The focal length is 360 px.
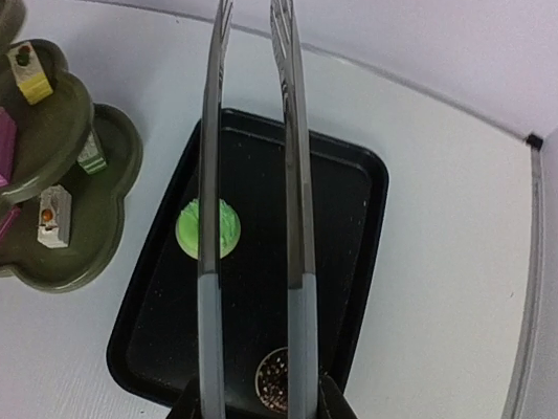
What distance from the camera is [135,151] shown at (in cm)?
41.2

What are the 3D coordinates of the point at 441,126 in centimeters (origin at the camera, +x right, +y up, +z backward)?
(24.3, 12.4, -49.2)

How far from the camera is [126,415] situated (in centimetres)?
31.4

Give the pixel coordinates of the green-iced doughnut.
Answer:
(228,230)

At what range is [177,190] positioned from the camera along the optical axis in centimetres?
39.4

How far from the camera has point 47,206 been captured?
0.347 m

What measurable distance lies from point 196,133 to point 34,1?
1.719 feet

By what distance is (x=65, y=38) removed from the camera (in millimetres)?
488

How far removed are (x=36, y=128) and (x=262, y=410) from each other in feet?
1.163

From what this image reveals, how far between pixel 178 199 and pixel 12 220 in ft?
0.730

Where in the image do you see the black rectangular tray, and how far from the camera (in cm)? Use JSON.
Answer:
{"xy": [355, 190], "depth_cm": 43.6}

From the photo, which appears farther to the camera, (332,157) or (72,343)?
(332,157)

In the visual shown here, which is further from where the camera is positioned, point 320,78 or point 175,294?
point 320,78

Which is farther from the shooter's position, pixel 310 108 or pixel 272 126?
pixel 310 108

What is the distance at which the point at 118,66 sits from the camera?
47.2cm

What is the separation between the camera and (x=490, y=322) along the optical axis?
1.284 ft

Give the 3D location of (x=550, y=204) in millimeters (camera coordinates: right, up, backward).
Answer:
(435, 8, -466)

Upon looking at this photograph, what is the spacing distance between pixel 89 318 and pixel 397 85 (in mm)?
524

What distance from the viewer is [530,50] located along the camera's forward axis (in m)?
0.393
